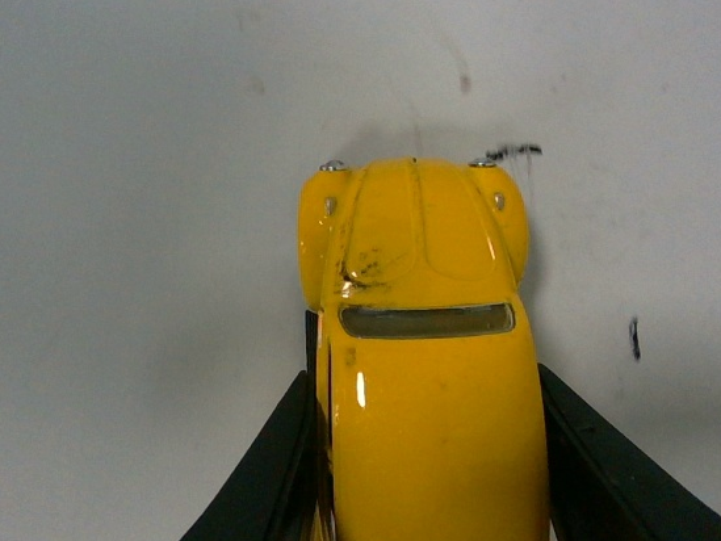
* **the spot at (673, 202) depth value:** 13 cm.
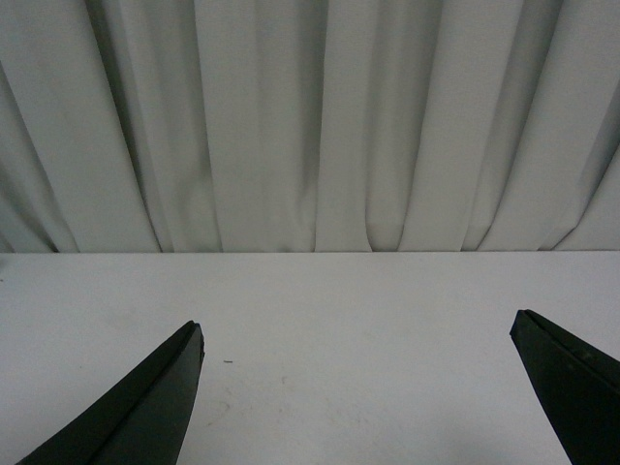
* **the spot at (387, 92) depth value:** 46 cm.
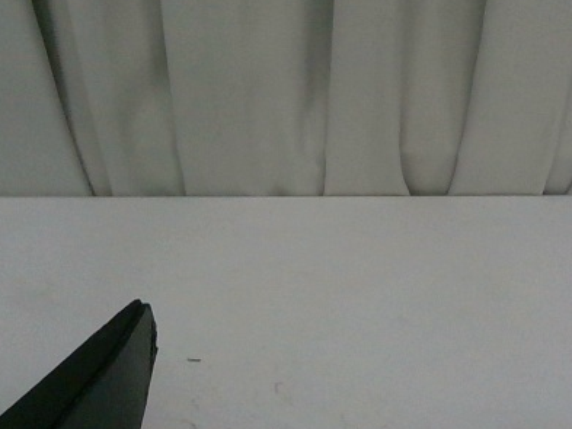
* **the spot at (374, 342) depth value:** 43 cm.
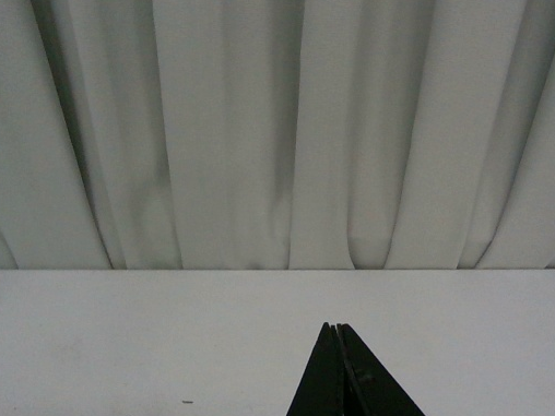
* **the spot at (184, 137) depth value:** 47 cm.
